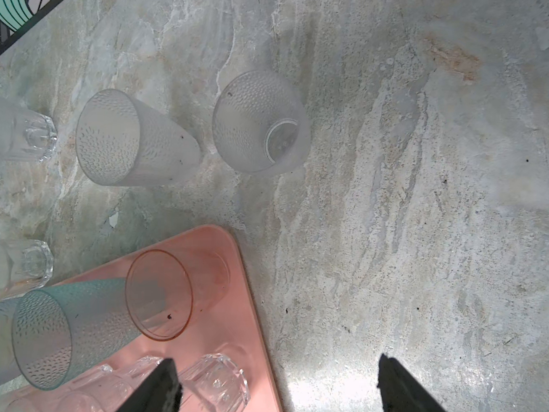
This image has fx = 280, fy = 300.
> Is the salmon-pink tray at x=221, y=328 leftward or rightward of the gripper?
That's left.
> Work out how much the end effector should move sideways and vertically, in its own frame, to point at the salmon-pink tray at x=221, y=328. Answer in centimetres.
You'd move 5.7cm left and 15.5cm down.
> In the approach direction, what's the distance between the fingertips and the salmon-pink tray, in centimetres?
About 16.0cm along the axis.
